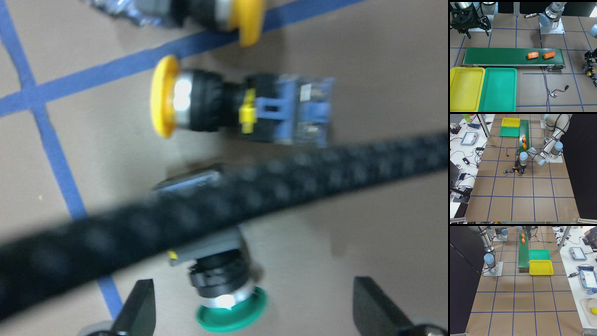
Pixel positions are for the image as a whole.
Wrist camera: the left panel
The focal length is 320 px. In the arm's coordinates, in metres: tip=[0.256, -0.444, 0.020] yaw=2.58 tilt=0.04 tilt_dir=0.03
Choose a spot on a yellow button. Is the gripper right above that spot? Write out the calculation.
Yellow button: at (168, 99)
Going straight down, the gripper lands at: (250, 278)
Error right in the image ≈ -0.036 m
Error up in the image ≈ 0.091 m
Image right, in the arm's axes = (cos(yaw), sin(yaw)) = (cos(2.58), sin(2.58)) = (-0.846, 0.533)
Image up, in the arm's axes = (-sin(yaw), cos(yaw)) = (-0.533, -0.846)
Move = error right × image right + error up × image up = -0.036 × (-0.846, 0.533) + 0.091 × (-0.533, -0.846) = (-0.018, -0.096) m
Goal = tip + move = (0.256, -0.444) + (-0.018, -0.096) = (0.238, -0.540) m
Length of the move = √((-0.018)² + (-0.096)²) = 0.098 m
Lined up (within 0.02 m)? 0.098 ≥ 0.02, so no
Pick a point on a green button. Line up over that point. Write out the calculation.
Green button: at (228, 308)
Going straight down, the gripper lands at: (250, 278)
Error right in the image ≈ -0.012 m
Error up in the image ≈ -0.016 m
Image right, in the arm's axes = (cos(yaw), sin(yaw)) = (cos(2.58), sin(2.58)) = (-0.846, 0.533)
Image up, in the arm's axes = (-sin(yaw), cos(yaw)) = (-0.533, -0.846)
Move = error right × image right + error up × image up = -0.012 × (-0.846, 0.533) + (-0.016) × (-0.533, -0.846) = (0.019, 0.007) m
Goal = tip + move = (0.256, -0.444) + (0.019, 0.007) = (0.275, -0.437) m
Length of the move = √(0.019² + 0.007²) = 0.02025 m
Lined up before moving (within 0.02 m)? 0.02025 ≥ 0.02, so no
